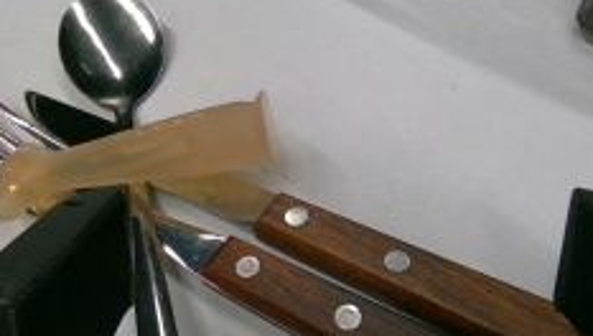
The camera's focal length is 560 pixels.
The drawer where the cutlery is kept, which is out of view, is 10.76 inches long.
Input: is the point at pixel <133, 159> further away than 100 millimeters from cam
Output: Yep
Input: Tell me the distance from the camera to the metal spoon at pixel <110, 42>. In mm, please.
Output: 193
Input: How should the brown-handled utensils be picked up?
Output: Grip them by their handles and keep clear of the metal ends in case they are sharp.
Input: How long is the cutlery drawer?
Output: The cutlery drawer is 10.76 inches long.
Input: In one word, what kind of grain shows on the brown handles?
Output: Wood
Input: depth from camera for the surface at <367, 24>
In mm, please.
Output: 202
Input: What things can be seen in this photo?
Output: There is a shiny metal spoon, two utensils with brown riveted handles, a translucent amber object, some other cutlery and black gripper fingers on a white surface.
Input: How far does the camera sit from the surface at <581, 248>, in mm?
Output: 88
